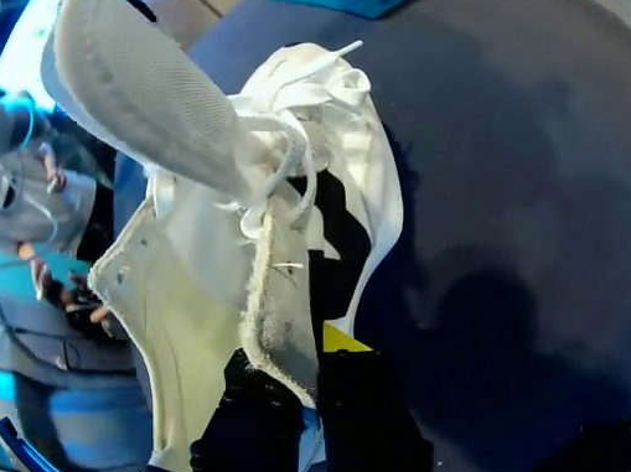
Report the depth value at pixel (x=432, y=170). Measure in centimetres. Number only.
17.8

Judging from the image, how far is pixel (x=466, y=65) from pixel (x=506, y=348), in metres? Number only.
0.236

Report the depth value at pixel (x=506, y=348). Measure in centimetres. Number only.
12.6

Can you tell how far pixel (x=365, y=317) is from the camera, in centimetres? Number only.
18.2

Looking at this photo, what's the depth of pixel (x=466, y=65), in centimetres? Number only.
17.2

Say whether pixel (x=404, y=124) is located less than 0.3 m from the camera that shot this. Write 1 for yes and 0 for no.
1

